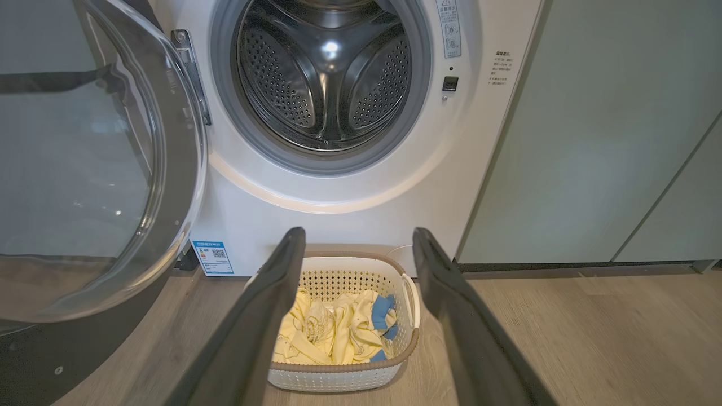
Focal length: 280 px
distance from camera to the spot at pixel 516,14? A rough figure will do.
Looks like 36cm.
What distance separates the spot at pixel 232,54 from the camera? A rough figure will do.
About 40cm.
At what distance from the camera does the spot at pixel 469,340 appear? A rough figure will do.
Roughly 6cm.
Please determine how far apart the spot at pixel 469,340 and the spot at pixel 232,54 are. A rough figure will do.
About 46cm apart.
